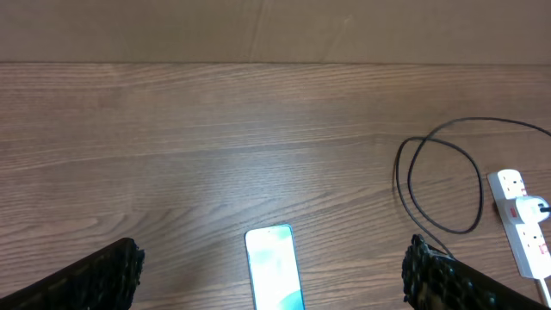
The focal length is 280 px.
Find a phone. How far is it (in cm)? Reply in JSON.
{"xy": [269, 241], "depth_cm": 44.3}
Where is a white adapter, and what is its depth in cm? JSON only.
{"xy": [519, 206], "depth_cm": 51.5}
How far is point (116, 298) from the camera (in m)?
0.08
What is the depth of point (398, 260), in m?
0.49
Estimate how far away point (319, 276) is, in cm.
45.4
